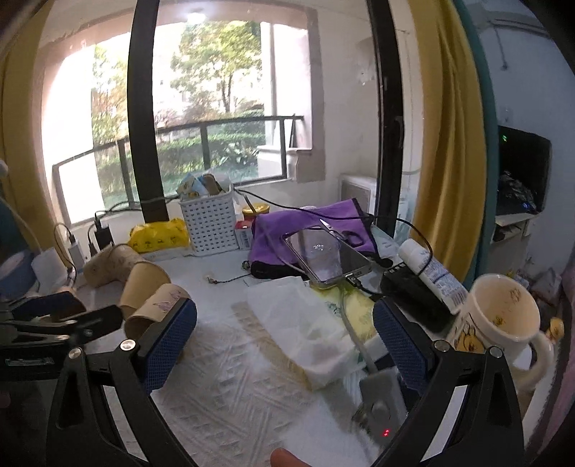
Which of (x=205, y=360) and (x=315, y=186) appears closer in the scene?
(x=205, y=360)

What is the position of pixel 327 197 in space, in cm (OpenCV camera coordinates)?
(45.3, -39.0, 228.1)

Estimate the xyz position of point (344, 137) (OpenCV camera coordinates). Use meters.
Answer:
(0.607, -0.982, 2.034)

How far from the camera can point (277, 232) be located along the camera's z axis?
15.04 inches

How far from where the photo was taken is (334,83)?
172.3cm

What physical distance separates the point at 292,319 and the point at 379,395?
0.099m

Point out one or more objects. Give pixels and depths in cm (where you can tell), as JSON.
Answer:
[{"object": "tissue pack", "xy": [306, 327], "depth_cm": 17.7}, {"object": "cartoon mug", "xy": [503, 316]}, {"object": "phone", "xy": [327, 257], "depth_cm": 29.5}, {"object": "white basket", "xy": [210, 221], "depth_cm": 39.1}]

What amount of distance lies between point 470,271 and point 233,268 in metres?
0.894

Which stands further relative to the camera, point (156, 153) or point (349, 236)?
point (156, 153)

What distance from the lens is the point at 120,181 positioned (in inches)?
59.53

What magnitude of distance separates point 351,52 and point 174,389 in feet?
7.398

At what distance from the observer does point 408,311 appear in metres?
0.234

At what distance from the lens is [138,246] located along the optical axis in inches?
14.56

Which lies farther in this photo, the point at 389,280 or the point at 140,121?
the point at 140,121

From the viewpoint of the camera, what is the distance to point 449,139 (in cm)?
55.4

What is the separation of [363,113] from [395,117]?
1.538 meters

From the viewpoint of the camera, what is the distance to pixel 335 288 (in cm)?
24.5

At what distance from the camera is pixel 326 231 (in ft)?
1.210
